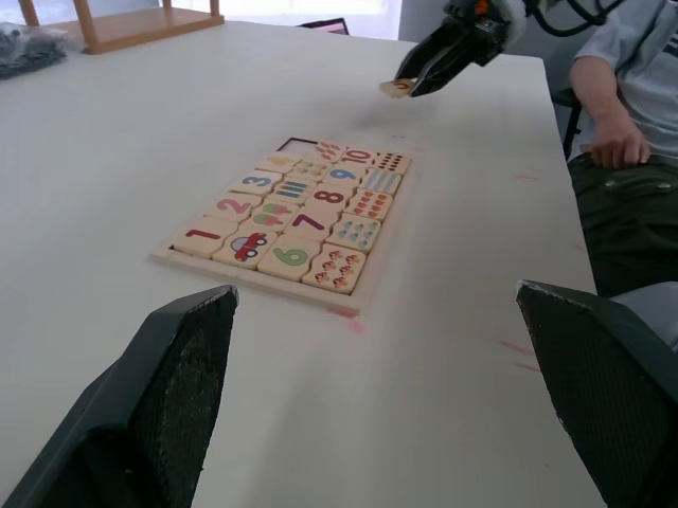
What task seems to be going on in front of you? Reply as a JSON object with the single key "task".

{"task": "completing a wooden number puzzle by putting in the missing piece"}

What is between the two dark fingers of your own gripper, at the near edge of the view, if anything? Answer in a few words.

Nothing; it's open and empty.

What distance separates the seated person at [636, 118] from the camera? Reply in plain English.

That's 0.933 m.

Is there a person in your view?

Yes, part of a person is visible on the right, beside the table.

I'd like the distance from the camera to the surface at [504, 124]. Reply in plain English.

0.450 m from the camera.

